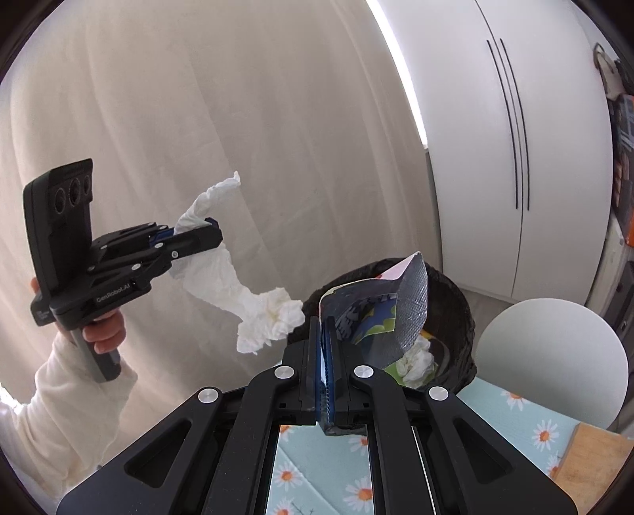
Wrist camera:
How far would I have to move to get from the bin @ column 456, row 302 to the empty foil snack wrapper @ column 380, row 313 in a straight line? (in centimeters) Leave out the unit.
20.2
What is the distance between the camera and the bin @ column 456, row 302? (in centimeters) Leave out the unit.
27.4
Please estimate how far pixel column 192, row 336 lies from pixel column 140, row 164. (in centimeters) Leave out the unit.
46.5
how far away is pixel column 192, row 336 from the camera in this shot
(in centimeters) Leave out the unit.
58.7
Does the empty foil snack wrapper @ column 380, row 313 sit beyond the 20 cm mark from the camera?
Nope.
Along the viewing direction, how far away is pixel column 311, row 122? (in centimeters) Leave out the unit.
66.5
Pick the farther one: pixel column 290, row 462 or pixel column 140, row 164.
pixel column 140, row 164
